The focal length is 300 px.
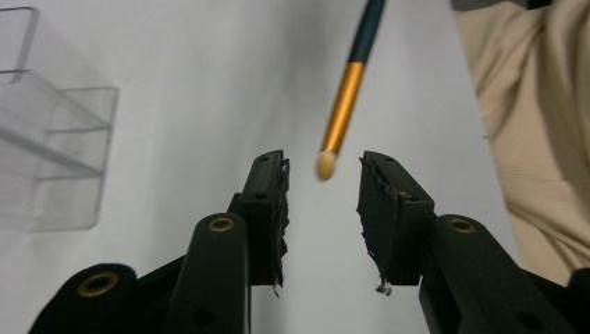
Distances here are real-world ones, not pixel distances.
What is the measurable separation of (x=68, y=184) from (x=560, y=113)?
405 mm

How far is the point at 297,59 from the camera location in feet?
0.88

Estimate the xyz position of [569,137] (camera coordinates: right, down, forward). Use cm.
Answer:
(24.0, -2.7, 26.2)

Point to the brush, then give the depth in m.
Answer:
[345, 105], 0.120 m

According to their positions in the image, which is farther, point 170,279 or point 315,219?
point 315,219

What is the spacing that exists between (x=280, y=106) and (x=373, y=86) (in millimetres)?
81

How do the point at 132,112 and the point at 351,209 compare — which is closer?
the point at 351,209

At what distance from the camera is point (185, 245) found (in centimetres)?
22.3

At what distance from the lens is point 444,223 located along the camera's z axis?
0.07m

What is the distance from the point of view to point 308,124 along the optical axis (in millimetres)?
248

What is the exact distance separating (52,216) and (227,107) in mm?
144

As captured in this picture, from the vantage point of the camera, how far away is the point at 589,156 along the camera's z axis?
9.71 inches

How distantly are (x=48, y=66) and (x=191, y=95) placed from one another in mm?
98

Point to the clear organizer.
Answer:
[48,149]

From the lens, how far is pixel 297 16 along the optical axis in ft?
0.93

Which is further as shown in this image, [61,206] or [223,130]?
[223,130]

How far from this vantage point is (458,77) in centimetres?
25.5

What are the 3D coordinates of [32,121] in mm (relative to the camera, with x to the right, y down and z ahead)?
(-157, -27, 179)

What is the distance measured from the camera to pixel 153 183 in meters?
0.24
